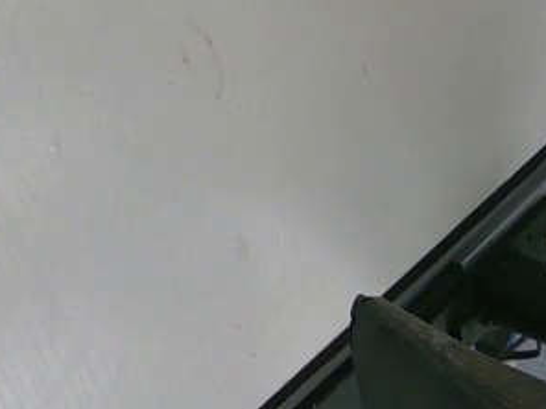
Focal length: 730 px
distance from camera to pixel (148, 113)? Give it in millimeters. Answer: Its depth is about 334 millimetres.
which is nearer, pixel (248, 275) or pixel (484, 124) Answer: That's pixel (248, 275).
Is the separation between pixel (192, 201) and the camera under 500 millimetres? Write 1 for yes and 0 for no. Answer: 1
Camera distance of pixel (497, 338)? Give it in millimeters. Answer: It's about 647 millimetres away.
Depth reading at pixel (117, 218)? Give it in millimeters. Answer: Its depth is about 335 millimetres.
